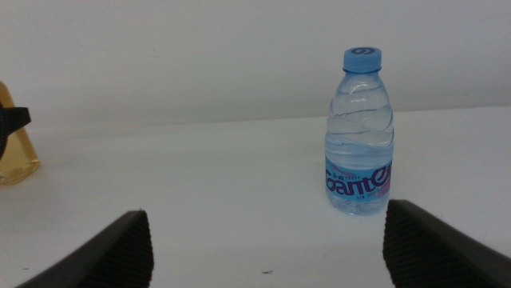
### Determine whether the blue cap at (362, 57) is down or up from the yellow tea bottle in the image.
up

### Is the blue cap at (362, 57) less than 4.1 cm wide from edge to edge? True or false?
true

### Keeping the blue cap at (362, 57) where it is, which way must the yellow tea bottle be moved to reach it, right or left?
right

### Is the blue cap at (362, 57) positioned nearer to the camera than the yellow tea bottle, or farther away from it? Answer with closer or farther.
closer

